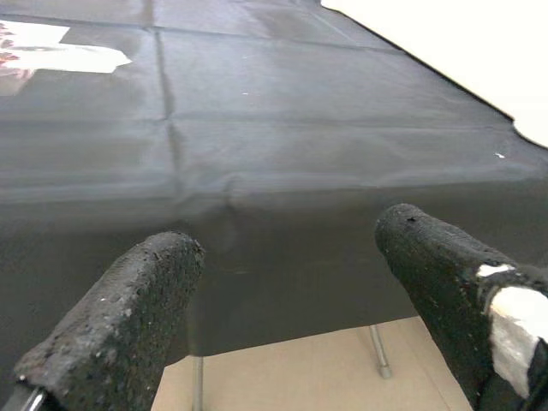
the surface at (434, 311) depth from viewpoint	3.0 inches
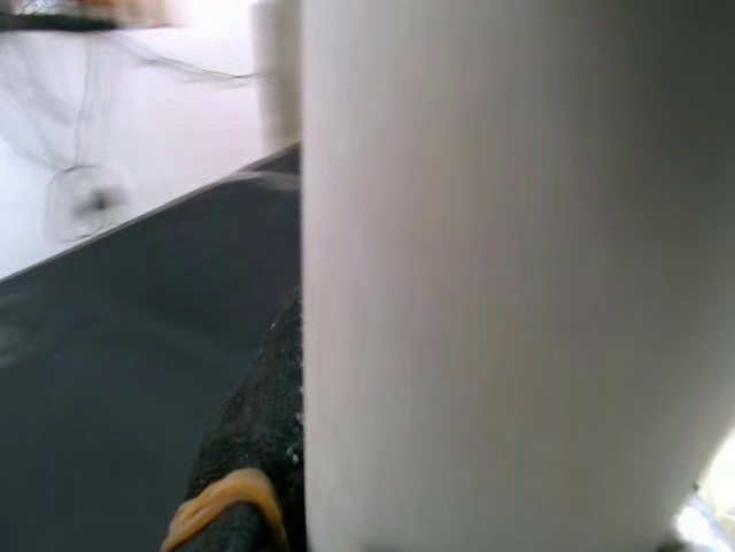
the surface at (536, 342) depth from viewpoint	2.1 inches
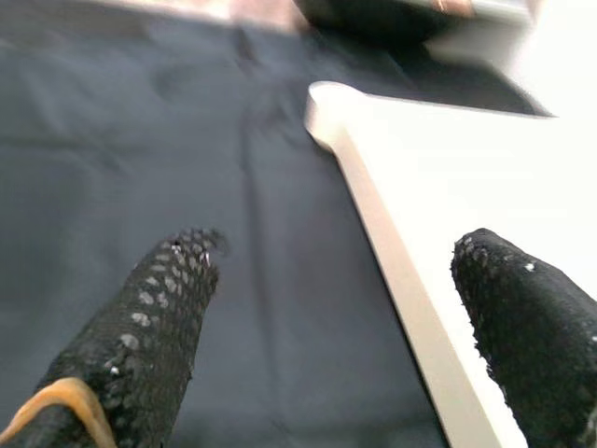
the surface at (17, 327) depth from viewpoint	6.5 inches
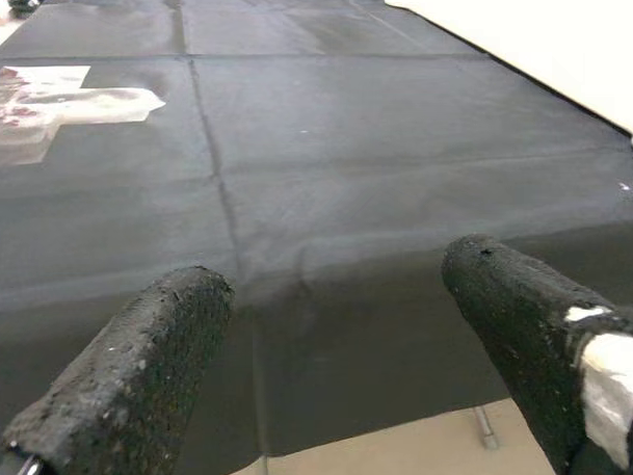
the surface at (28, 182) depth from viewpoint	7.9 inches
